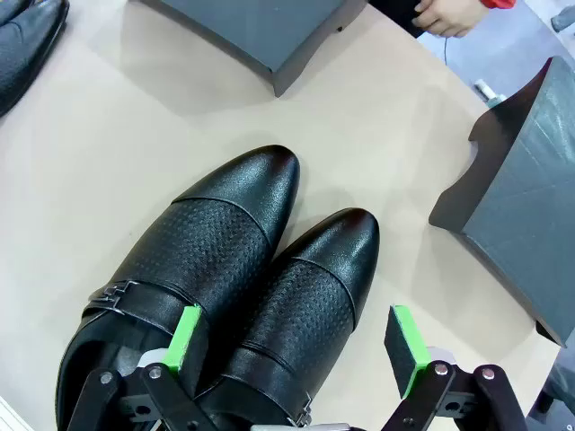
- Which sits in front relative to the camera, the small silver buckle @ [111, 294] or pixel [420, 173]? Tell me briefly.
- The small silver buckle @ [111, 294], by the look of it.
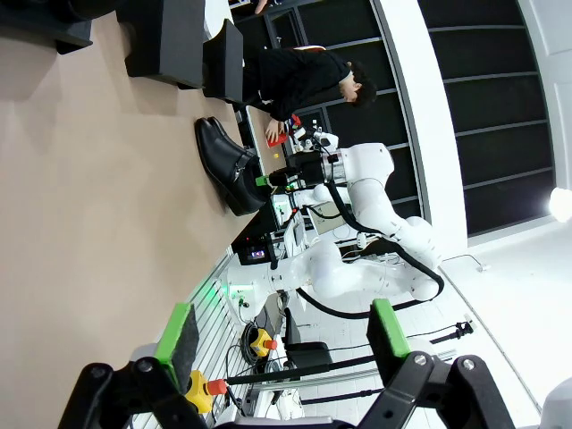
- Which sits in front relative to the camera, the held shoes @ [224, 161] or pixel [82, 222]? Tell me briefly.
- Pixel [82, 222], by the look of it.
